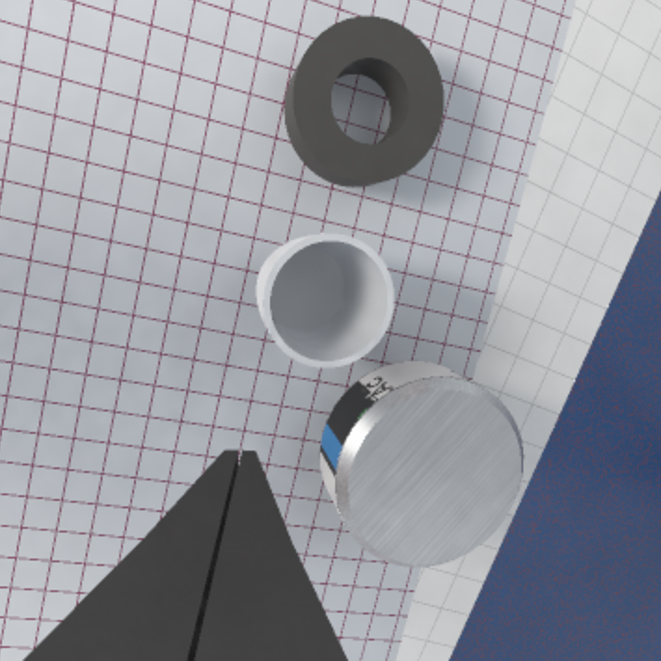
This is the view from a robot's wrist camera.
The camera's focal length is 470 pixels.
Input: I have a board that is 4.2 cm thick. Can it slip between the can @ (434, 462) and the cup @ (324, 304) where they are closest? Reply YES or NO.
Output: NO
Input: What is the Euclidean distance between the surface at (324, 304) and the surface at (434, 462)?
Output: Approx. 8.0 cm
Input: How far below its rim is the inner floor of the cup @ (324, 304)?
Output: Approx. 4.3 cm
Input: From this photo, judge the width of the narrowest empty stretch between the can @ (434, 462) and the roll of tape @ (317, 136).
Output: Approx. 8.1 cm
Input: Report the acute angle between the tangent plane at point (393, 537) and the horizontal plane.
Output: Approx. 0 deg
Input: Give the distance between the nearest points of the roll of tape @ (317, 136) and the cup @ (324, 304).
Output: Approx. 2.5 cm
